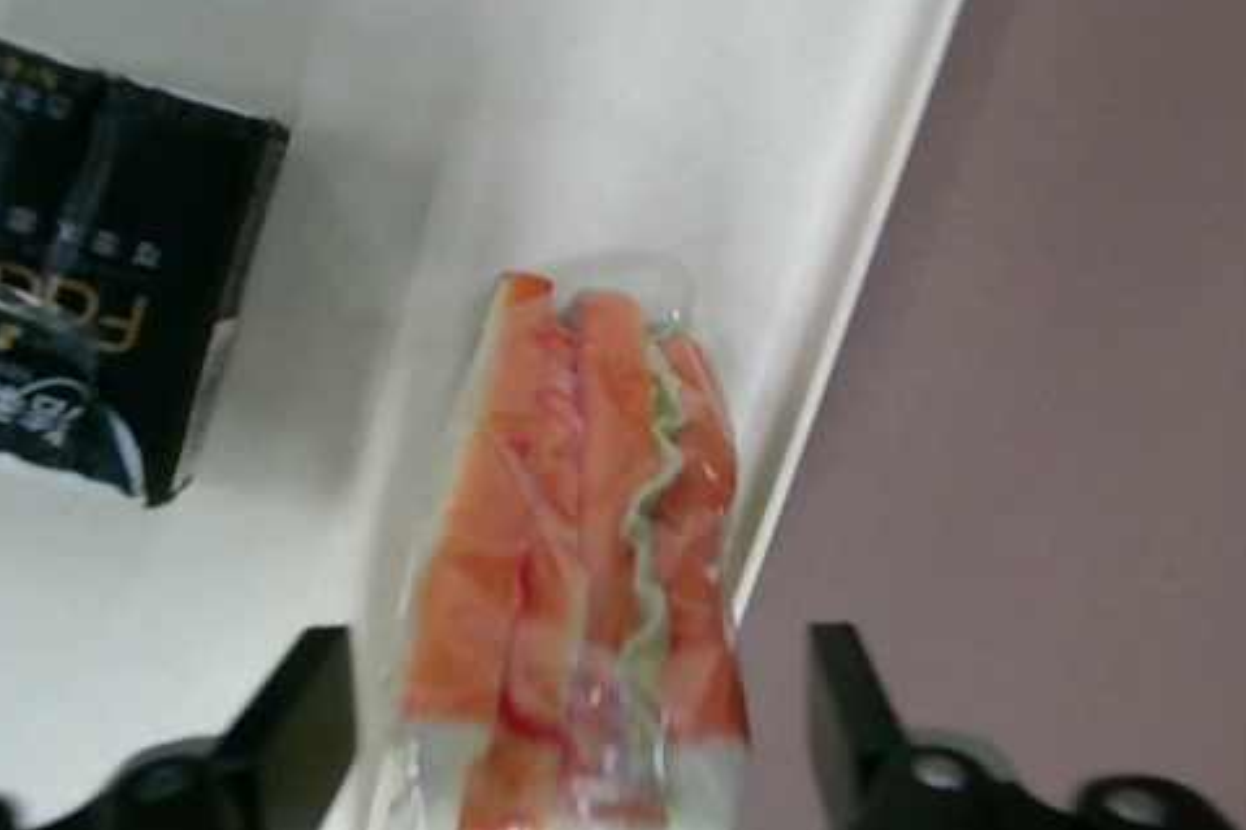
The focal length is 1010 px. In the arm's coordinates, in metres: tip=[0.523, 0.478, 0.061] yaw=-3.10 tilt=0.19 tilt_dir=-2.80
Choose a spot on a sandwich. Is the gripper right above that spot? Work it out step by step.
Sandwich: at (583, 594)
Where the gripper would land: (588, 652)
Offset right in the picture ~ 0.000 m
Offset up in the picture ~ 0.008 m
Picture right, in the arm's axes = (cos(yaw), sin(yaw)) = (cos(-3.10), sin(-3.10)) = (-0.999, -0.042)
Picture up, in the arm's axes = (-sin(yaw), cos(yaw)) = (0.042, -0.999)
Move = offset right * picture right + offset up * picture up = 0.000 * (-0.999, -0.042) + 0.008 * (0.042, -0.999) = (0.000, -0.008) m
Goal = tip + move = (0.523, 0.478) + (0.000, -0.008) = (0.523, 0.470) m
Distance to move = sqrt(0.000**2 + (-0.008)**2) = 0.008 m
Lined up (within 0.02 m)? 0.008 < 0.02, so yes
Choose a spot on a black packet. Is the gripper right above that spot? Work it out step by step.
Black packet: at (63, 269)
Where the gripper would land: (588, 652)
Offset right in the picture ~ -0.085 m
Offset up in the picture ~ 0.061 m
Picture right, in the arm's axes = (cos(yaw), sin(yaw)) = (cos(-3.10), sin(-3.10)) = (-0.999, -0.042)
Picture up, in the arm's axes = (-sin(yaw), cos(yaw)) = (0.042, -0.999)
Move = offset right * picture right + offset up * picture up = -0.085 * (-0.999, -0.042) + 0.061 * (0.042, -0.999) = (0.087, -0.057) m
Goal = tip + move = (0.523, 0.478) + (0.087, -0.057) = (0.610, 0.421) m
Distance to move = sqrt(0.087**2 + (-0.057)**2) = 0.104 m
Lined up (within 0.02 m)? 0.104 >= 0.02, so no
